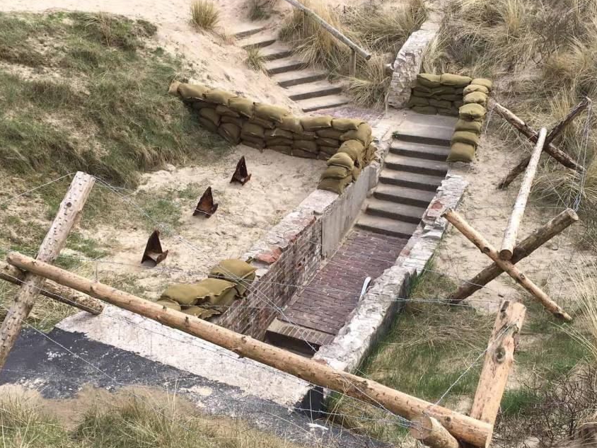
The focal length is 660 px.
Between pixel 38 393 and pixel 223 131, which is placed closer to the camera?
pixel 38 393

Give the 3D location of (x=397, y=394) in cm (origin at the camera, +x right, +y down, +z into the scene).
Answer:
(48, 82, 313)

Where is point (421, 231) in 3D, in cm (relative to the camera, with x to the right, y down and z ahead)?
(149, 9, 791)

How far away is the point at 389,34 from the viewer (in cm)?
1161

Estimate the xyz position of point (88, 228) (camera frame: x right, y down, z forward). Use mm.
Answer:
(-2396, 59, 7643)

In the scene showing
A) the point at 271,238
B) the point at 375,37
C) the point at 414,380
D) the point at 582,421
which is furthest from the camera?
the point at 375,37

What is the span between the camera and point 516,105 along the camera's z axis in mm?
10046

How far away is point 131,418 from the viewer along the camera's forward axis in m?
3.86

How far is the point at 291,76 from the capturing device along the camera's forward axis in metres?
11.3

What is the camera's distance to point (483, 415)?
319cm

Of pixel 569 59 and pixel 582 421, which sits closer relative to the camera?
pixel 582 421

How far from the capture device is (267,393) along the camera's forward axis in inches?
180

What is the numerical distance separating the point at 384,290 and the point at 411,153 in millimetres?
3788

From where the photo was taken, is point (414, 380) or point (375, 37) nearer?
point (414, 380)

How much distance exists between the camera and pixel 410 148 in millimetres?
9830

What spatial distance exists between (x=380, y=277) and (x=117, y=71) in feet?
16.5

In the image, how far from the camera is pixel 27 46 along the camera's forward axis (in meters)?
9.03

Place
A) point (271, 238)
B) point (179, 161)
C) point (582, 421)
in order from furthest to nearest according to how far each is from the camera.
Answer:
point (179, 161)
point (271, 238)
point (582, 421)

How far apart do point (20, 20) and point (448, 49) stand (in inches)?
262

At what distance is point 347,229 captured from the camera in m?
9.23

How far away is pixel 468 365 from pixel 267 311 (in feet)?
8.48

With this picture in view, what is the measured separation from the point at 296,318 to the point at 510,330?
171 inches

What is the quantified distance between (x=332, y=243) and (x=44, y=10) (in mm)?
5577
